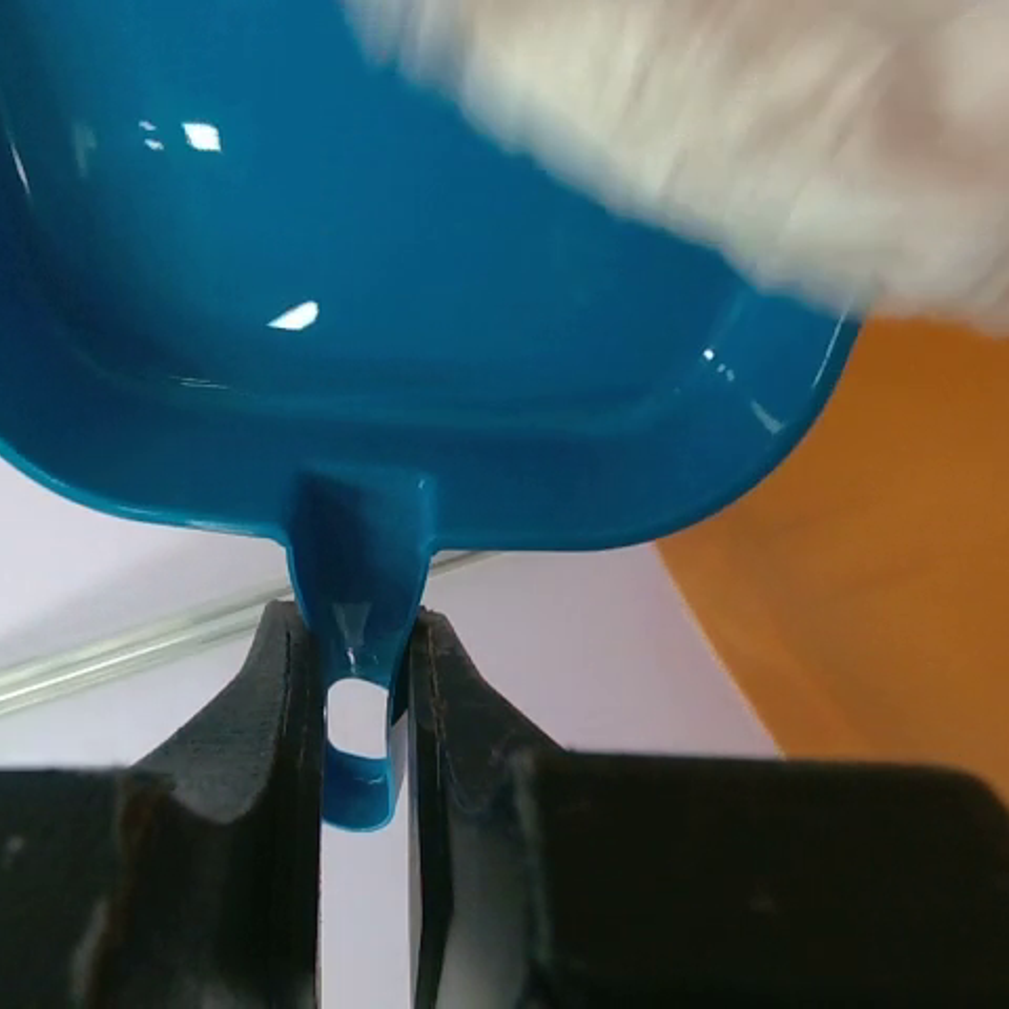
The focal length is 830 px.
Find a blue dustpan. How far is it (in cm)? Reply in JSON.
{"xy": [221, 274], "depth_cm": 12.2}
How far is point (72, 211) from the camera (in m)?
0.118
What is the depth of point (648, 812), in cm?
3.3
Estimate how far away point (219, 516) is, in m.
0.115
